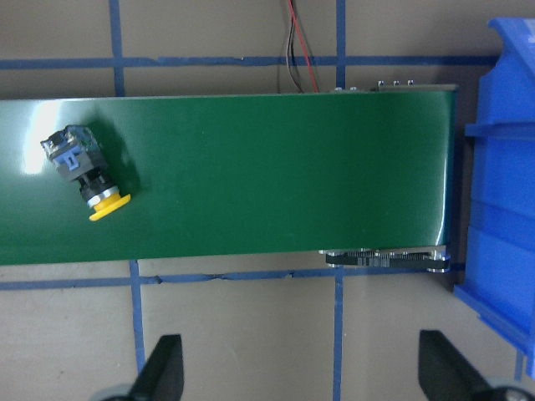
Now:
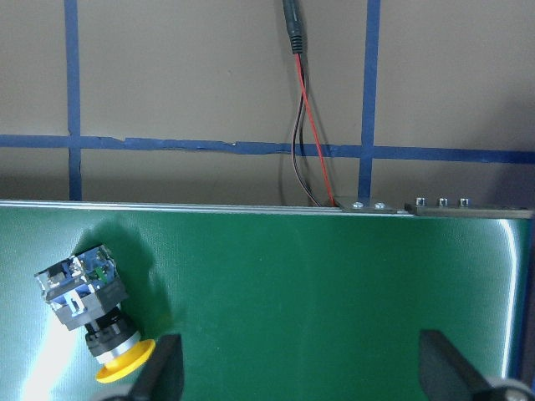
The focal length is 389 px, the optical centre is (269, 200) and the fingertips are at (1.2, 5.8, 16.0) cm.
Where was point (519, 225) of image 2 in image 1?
[447, 96]
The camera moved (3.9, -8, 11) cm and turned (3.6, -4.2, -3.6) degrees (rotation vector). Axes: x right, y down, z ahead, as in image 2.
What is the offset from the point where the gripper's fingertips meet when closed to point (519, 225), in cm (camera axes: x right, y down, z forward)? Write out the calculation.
Same point in image 1: (447, 96)
Lens distortion: small
With the camera's turn undone = (447, 96) rotated by (-3.6, 4.2, 3.6) degrees = (486, 131)
Disparity in y = 131 - 225 = -94 px
Pixels from centre = 131 - 200 = -69 px
Depth = (focal length · move down - pixels from centre · move ahead) / disparity = (389 · (-8) - (-69) · 11) / (-94) = (-3112 - (-759)) / (-94) = -2353 / (-94) = 25.0 cm
Right of the camera = (x - centre x) · depth / focal length = (519 - 269) · 25.0 / 389 = 16.1 cm
Down from the camera = (y - centre y) · depth / focal length = (225 - 200) · 25.0 / 389 = 1.6 cm
From the fingertips = (right, down, depth) - fingertips = (16.1, 1.6, 25.0) - (1.2, 5.8, 16.0) = (14.9, -4.2, 9.0) cm
Would closing now pinch that exact spot? no
